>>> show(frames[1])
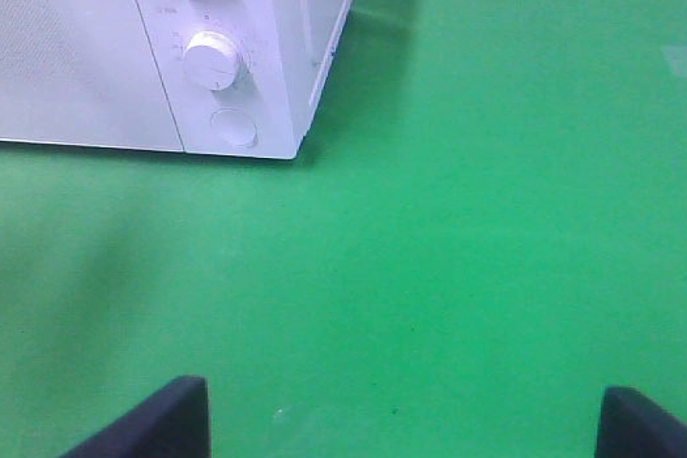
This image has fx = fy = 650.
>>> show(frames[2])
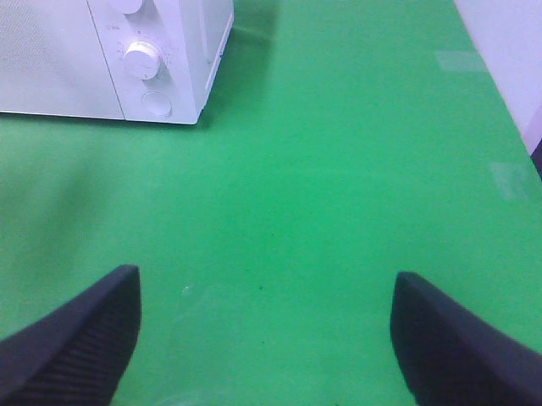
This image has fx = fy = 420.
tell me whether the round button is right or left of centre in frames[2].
left
